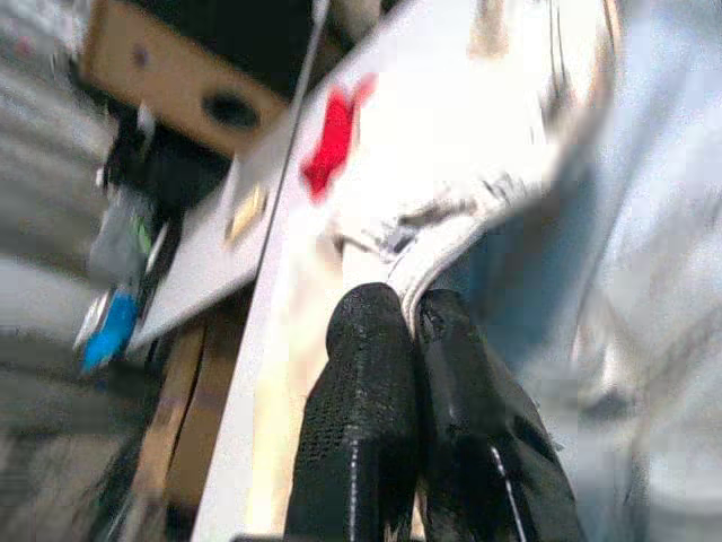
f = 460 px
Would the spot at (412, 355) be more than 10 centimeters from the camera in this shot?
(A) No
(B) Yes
(A)
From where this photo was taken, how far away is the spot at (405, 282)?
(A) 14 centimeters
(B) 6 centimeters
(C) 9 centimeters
(C)
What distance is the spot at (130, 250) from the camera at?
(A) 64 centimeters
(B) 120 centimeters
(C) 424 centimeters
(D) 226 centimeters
(B)
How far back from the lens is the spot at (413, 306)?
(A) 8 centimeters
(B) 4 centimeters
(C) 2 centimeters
(A)
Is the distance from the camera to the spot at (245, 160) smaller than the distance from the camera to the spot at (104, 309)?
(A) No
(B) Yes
(B)
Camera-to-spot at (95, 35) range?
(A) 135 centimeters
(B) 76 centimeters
(B)
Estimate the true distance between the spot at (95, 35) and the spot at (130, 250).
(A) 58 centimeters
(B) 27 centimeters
(A)
